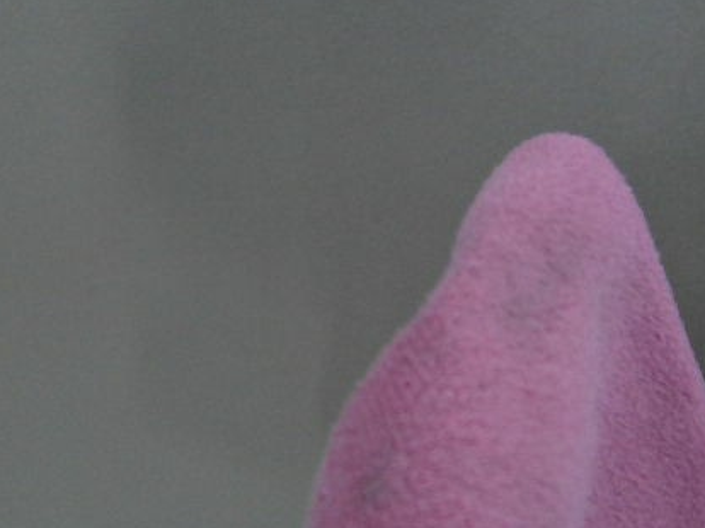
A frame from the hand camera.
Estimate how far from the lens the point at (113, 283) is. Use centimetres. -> I'd say 25.1 cm.
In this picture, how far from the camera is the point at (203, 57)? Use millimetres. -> Approximately 244 mm.
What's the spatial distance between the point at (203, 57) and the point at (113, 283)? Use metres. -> That's roughly 0.076 m.
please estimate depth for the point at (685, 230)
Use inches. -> The depth is 8.2 in.
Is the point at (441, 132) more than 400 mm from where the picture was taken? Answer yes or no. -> no
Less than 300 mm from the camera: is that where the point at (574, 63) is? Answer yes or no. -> yes
